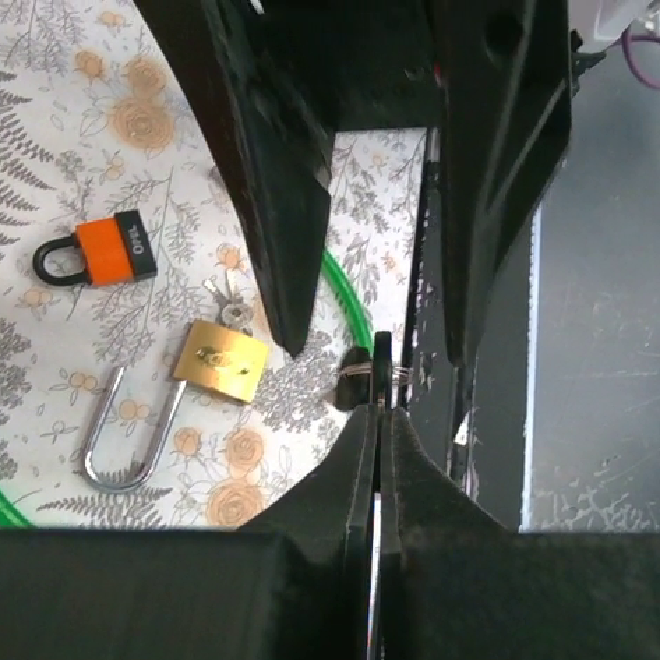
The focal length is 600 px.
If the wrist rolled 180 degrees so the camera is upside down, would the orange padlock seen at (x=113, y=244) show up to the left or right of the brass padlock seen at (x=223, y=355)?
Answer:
right
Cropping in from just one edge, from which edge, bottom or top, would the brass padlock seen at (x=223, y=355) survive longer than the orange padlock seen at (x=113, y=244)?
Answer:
top
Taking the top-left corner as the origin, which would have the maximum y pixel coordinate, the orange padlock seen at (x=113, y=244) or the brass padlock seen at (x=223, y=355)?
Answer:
the brass padlock
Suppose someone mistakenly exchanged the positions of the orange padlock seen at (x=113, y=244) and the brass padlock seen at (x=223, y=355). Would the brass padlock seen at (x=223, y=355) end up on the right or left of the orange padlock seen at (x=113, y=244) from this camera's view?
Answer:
left
